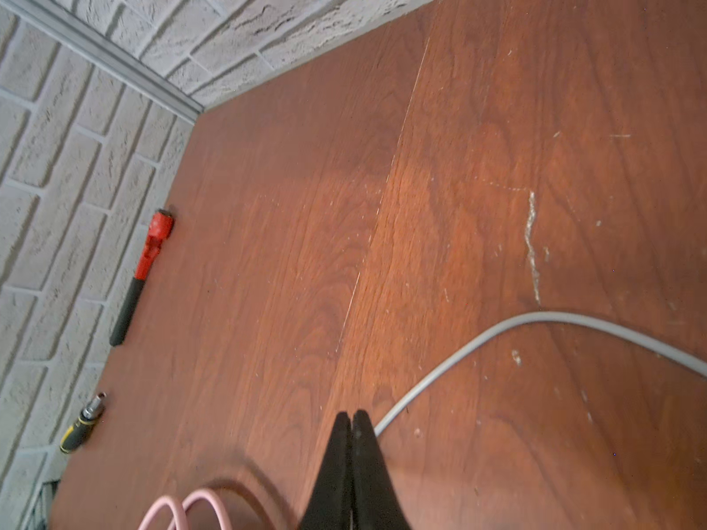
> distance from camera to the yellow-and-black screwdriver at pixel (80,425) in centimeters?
about 45.6 cm
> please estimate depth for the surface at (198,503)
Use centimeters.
about 25.4 cm
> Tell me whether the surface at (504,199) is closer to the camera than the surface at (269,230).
yes
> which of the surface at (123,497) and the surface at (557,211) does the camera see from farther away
the surface at (123,497)
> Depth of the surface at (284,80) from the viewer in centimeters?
about 37.2 cm
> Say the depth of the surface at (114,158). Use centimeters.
about 56.0 cm
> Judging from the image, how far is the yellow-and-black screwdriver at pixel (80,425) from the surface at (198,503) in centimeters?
about 35.3 cm
